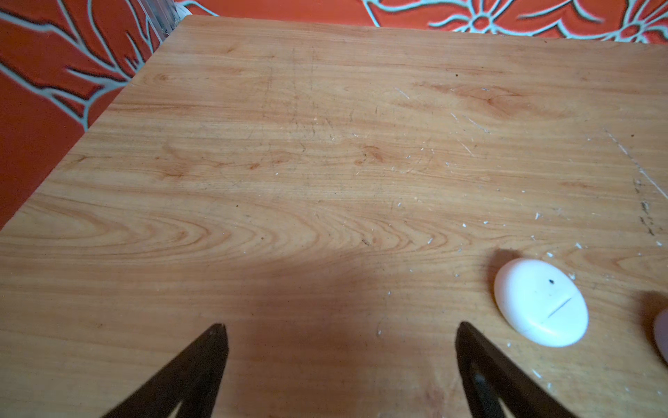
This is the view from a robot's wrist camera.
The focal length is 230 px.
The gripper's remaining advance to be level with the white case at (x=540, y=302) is 3.9 centimetres.
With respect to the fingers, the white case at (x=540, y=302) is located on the right.
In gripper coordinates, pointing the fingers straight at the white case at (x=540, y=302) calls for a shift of 12.4 centimetres right and 2.8 centimetres down.
